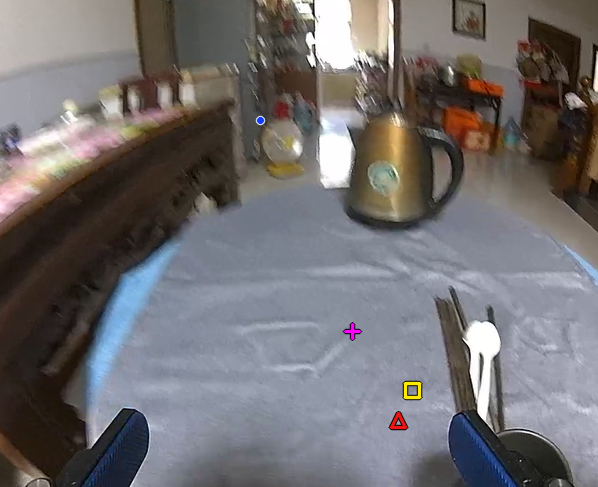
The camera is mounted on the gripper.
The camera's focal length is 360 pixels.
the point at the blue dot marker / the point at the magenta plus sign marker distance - 323.1 cm
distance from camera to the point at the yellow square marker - 38.8 cm
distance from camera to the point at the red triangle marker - 35.1 cm
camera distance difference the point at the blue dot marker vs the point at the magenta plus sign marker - 290.2 cm
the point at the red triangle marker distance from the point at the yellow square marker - 4.9 cm
